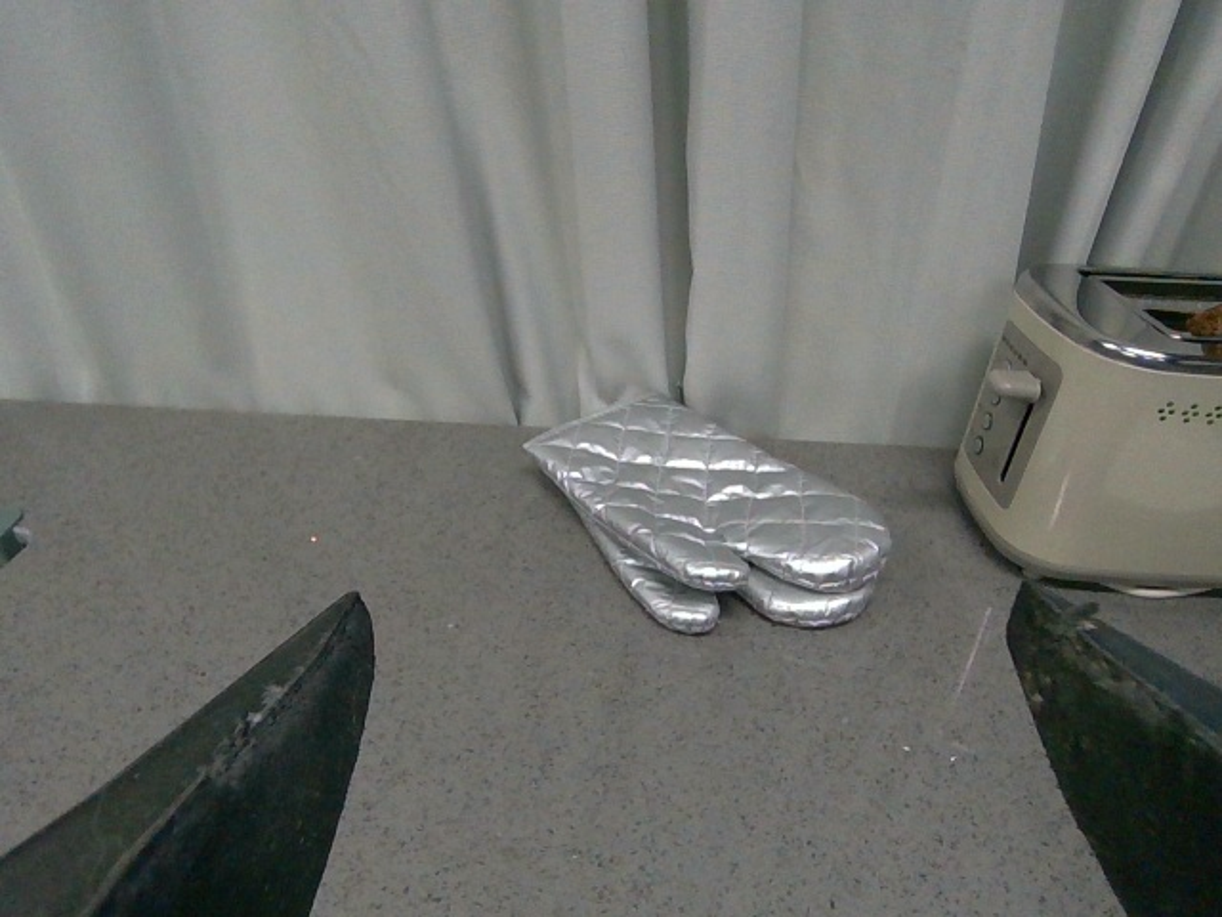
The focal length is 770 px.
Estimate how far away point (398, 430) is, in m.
0.70
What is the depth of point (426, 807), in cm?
38.1
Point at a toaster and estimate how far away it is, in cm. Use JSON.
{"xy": [1089, 459], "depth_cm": 47.5}
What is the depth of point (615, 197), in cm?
58.6
